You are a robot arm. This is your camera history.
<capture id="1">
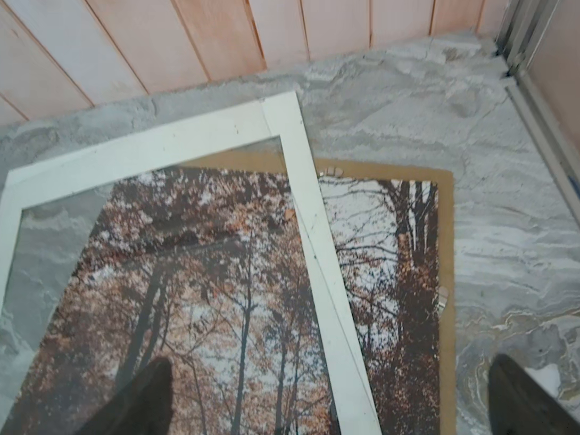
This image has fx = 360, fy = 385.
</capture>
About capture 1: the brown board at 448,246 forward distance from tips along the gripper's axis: 16 centimetres
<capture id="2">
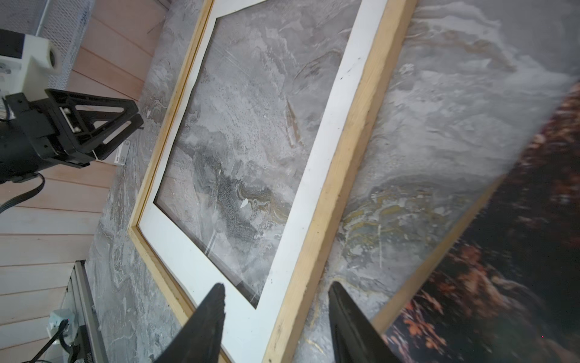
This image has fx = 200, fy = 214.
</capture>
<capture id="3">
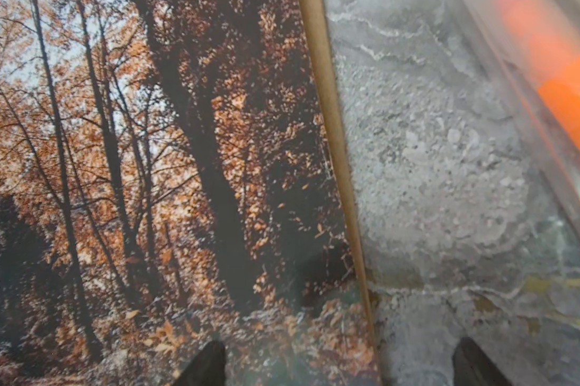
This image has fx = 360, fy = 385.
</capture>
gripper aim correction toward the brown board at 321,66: 0 centimetres left / 6 centimetres up
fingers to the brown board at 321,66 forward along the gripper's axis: 6 centimetres
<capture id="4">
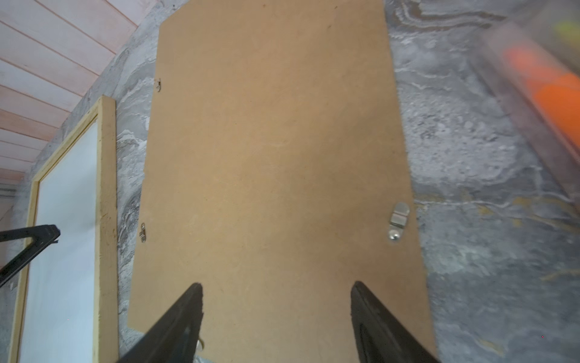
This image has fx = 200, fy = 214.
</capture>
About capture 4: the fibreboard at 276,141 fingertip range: 12 centimetres
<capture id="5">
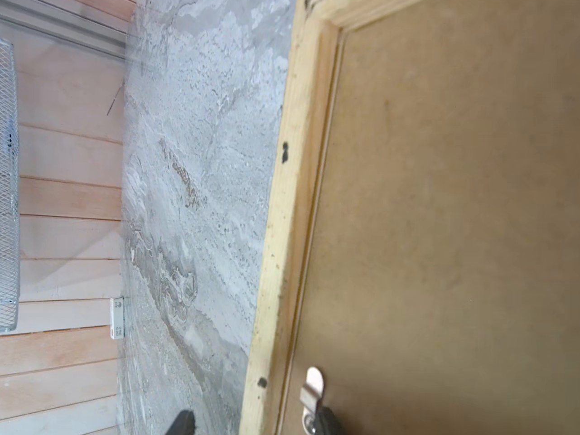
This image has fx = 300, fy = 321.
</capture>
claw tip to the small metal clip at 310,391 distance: 2 centimetres
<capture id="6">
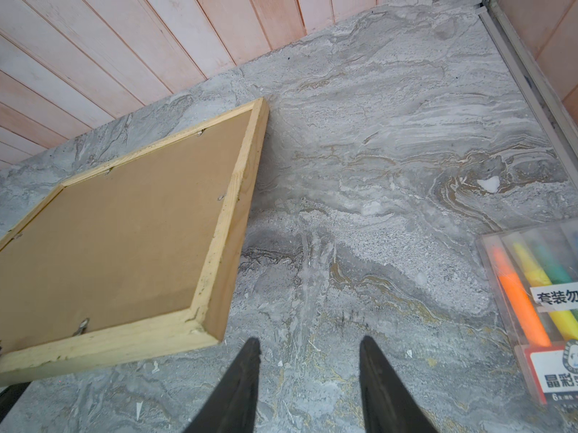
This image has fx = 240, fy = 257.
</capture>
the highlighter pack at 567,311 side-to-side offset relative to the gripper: 23 centimetres right
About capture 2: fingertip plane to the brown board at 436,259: 2 centimetres
